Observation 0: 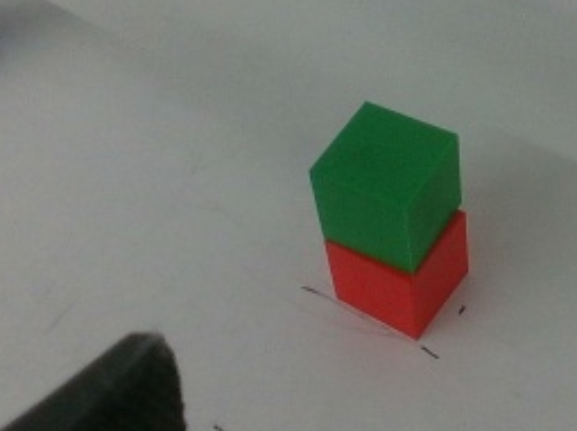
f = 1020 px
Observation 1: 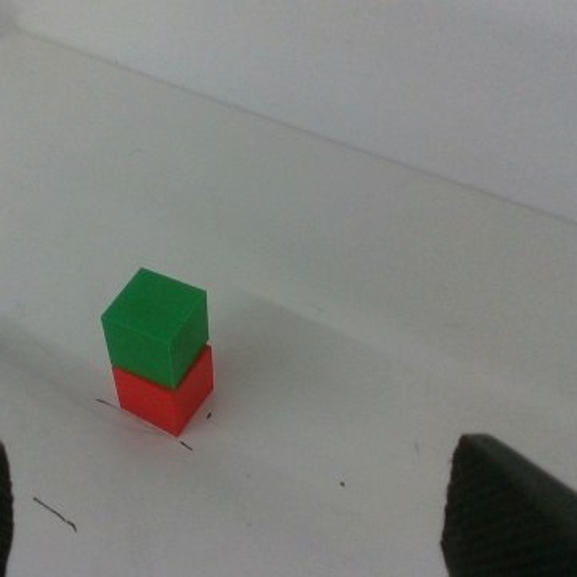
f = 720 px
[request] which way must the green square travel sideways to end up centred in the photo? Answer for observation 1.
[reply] Right.
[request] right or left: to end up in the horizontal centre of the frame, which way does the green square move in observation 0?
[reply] Left.
